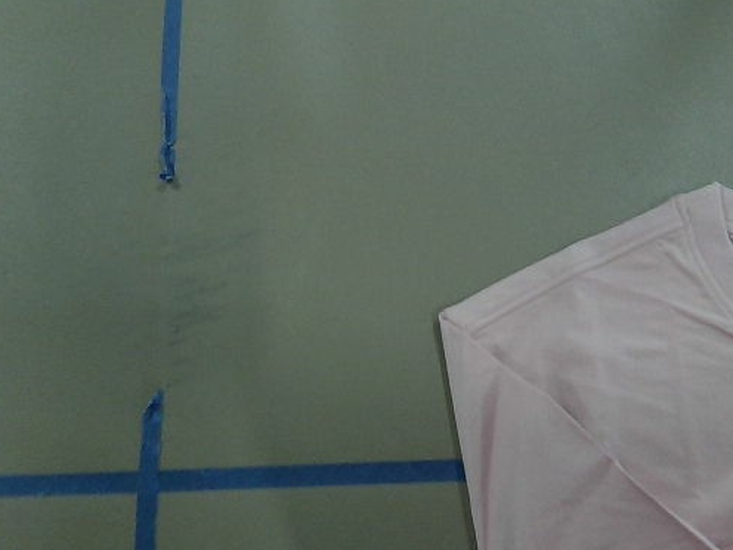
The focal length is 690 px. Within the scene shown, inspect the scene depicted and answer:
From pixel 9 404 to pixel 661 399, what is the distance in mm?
313

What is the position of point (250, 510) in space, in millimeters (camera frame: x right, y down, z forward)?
(-54, 109, 316)

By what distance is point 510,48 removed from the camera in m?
0.376

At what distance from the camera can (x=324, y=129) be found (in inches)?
14.56

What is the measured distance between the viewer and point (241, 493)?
0.319 m

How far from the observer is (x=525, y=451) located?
314 mm

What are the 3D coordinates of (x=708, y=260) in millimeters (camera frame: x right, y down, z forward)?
(168, -7, 334)

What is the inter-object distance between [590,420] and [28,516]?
267 millimetres

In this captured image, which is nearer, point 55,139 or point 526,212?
point 526,212

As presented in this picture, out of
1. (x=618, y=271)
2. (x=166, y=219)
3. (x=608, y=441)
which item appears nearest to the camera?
(x=608, y=441)

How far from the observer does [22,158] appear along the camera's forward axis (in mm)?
376

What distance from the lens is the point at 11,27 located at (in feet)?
1.314

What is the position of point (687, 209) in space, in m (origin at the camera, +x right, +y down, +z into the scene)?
(0.161, -0.033, 0.341)

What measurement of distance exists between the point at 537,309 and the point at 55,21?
312mm

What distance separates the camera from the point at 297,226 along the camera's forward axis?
1.164 feet

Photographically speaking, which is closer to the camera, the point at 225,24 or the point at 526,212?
the point at 526,212

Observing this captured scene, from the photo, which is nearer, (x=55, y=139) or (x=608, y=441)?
(x=608, y=441)

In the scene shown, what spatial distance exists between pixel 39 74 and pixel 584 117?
298 millimetres

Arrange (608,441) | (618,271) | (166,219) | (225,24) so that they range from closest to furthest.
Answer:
(608,441), (618,271), (166,219), (225,24)

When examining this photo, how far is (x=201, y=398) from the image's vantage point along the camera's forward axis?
13.12 inches

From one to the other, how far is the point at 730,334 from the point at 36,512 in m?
0.340

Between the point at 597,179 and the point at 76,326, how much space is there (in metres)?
0.274

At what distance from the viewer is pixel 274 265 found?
0.350 m
